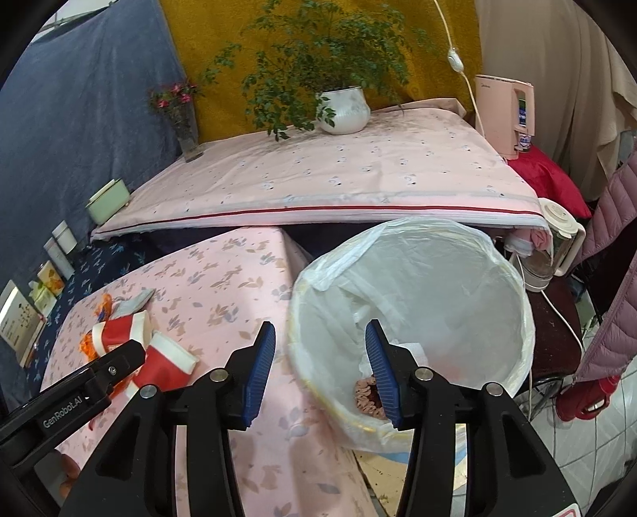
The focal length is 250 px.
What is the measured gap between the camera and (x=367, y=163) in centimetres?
43.8

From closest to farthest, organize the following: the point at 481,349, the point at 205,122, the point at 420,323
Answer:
1. the point at 481,349
2. the point at 420,323
3. the point at 205,122

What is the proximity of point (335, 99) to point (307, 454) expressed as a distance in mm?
722

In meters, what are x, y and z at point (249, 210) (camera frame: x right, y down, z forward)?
(-0.121, -0.098, 0.404)

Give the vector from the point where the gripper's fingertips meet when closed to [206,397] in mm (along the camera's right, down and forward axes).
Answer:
(-37, 5, -64)

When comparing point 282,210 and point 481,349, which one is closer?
point 481,349

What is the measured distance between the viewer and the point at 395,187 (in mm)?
342

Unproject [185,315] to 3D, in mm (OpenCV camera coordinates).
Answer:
(-183, 65, 295)

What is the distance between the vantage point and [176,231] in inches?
19.41

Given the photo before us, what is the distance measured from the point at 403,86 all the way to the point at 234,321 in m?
0.88

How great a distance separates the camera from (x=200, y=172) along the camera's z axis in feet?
2.31

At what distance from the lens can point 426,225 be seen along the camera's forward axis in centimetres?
28.4

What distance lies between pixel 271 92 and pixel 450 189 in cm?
51.6

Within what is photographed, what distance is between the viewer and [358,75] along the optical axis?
0.43 meters

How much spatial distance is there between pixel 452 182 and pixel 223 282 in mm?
369

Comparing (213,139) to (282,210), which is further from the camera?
(213,139)

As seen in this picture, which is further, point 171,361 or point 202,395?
point 171,361

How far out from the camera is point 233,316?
0.27m

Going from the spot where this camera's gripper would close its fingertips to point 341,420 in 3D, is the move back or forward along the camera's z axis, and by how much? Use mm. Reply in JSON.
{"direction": "forward", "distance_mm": 28}

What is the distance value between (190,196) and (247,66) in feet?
2.16

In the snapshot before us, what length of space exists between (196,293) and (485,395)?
351mm

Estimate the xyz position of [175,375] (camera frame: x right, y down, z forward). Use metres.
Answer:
(-0.145, 0.108, 0.199)

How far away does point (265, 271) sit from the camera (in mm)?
325

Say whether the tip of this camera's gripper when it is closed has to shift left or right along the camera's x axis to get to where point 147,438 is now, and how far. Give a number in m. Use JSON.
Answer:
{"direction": "left", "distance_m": 0.049}

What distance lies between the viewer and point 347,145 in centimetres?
54.6

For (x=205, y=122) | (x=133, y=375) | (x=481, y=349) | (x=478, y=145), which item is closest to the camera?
(x=133, y=375)

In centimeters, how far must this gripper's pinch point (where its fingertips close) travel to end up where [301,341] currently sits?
9.7
